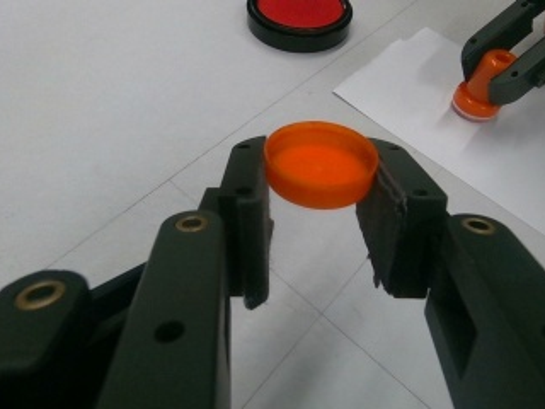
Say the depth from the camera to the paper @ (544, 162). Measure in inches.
7.5 in
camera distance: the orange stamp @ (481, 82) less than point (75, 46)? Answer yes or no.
yes
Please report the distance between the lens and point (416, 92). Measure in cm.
21.6 cm
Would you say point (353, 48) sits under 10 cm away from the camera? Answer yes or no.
no
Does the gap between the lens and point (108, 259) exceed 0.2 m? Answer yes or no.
no
